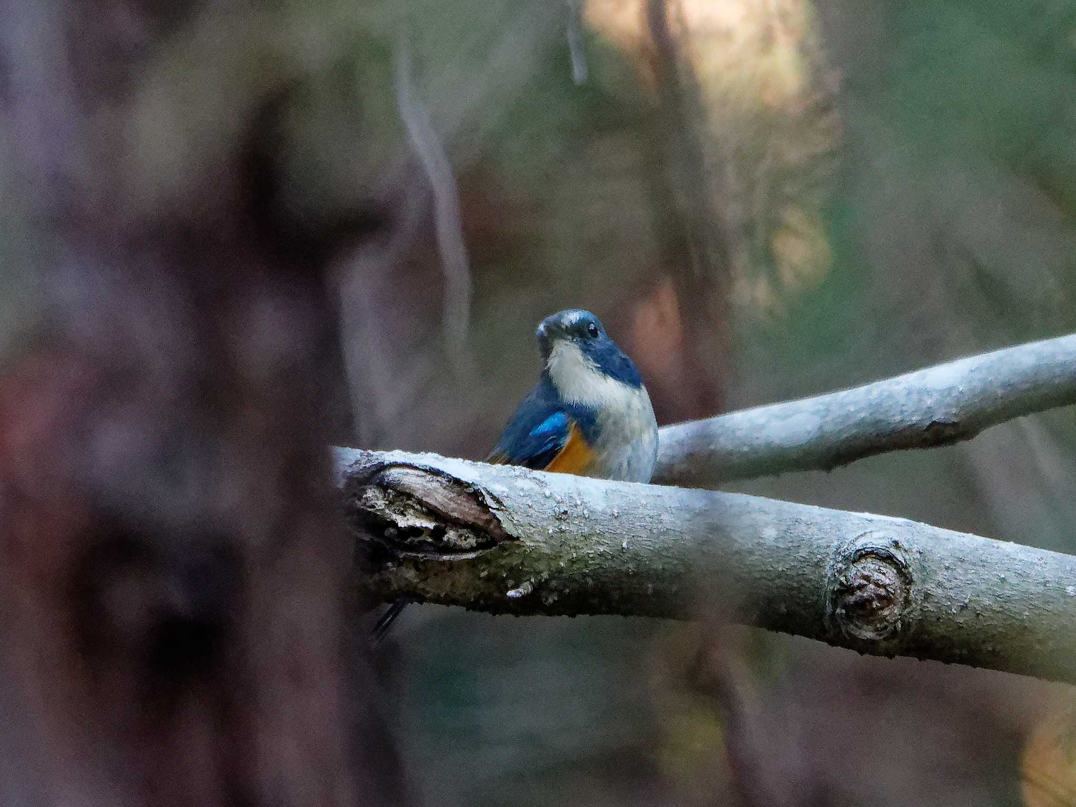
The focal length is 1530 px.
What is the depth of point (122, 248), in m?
0.256
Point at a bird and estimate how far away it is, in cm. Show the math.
Location: (576, 415)
Edges: (375, 641), (624, 354)
Size in pixels = √((624 − 375)² + (641 − 354)²) = 380 px
True size ≈ 12.5 cm
Depth = focal length × true size ÷ size in pixels = 1530 × 12.5 ÷ 380 = 50.3 cm
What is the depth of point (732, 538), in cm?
38.4
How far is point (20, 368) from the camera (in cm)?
25.4
